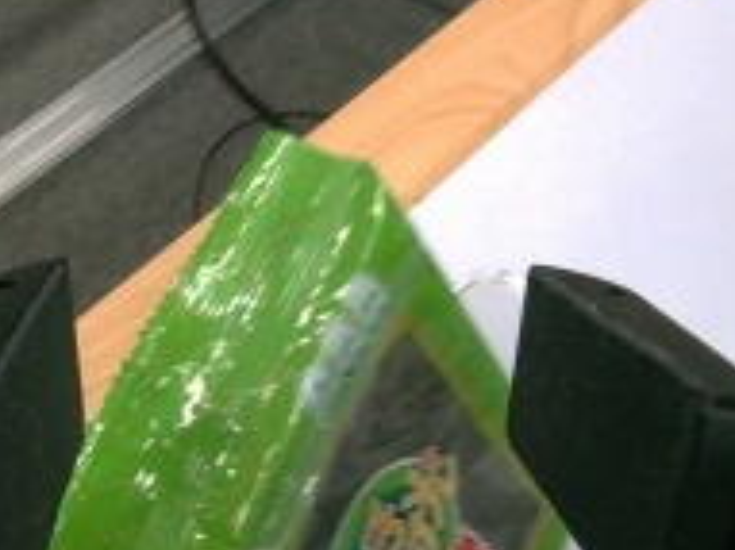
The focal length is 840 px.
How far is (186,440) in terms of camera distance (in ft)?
0.461

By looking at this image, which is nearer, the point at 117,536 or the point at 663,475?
the point at 663,475

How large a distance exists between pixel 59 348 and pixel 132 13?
130.1 cm

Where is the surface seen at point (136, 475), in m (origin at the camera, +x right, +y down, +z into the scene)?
(-0.039, 0.034, 0.136)

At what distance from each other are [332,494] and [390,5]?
125.9cm

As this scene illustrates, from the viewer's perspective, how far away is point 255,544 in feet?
0.460

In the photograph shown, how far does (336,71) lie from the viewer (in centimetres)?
125.3

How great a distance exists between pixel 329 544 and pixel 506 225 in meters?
0.185

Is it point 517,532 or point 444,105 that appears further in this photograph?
point 444,105

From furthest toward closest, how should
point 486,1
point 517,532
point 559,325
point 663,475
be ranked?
point 486,1 → point 517,532 → point 559,325 → point 663,475

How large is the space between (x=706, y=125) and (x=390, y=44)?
3.230 feet

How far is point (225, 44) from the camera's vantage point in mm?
1263

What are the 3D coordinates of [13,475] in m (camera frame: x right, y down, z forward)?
(-0.035, 0.020, 0.078)

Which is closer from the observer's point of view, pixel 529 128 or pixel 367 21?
pixel 529 128

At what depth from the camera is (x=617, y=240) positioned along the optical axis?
31.8cm

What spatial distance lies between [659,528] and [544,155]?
0.867 feet

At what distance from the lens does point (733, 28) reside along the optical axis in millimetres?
381

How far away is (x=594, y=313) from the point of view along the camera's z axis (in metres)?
0.099

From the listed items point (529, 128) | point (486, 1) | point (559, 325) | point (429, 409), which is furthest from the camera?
point (486, 1)

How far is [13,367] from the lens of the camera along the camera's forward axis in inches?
3.14

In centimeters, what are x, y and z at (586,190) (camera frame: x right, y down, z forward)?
(7.9, -3.0, 32.9)

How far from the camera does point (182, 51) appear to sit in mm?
1250
